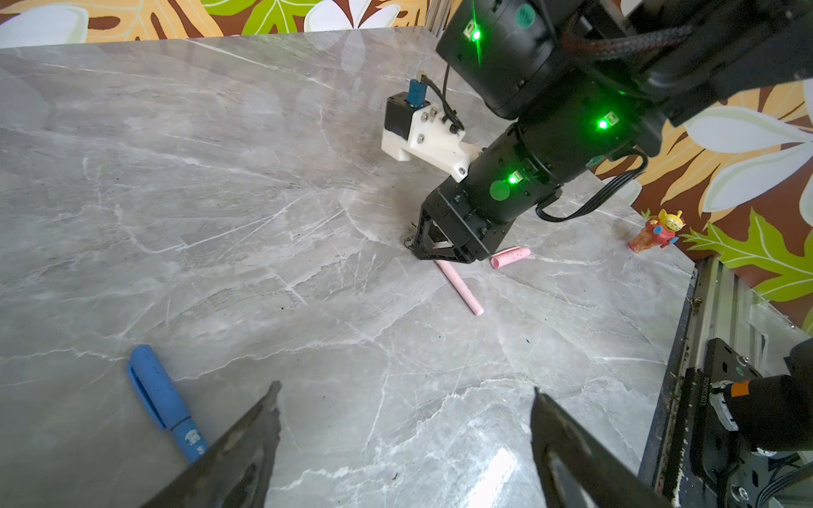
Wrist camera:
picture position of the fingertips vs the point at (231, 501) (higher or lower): higher
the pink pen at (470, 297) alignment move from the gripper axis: right by 3 inches; down by 4 inches
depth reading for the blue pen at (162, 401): 7 inches
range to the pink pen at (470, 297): 12 inches
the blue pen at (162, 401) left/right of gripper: left
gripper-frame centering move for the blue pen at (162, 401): left by 6 inches; down by 3 inches
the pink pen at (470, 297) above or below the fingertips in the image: above
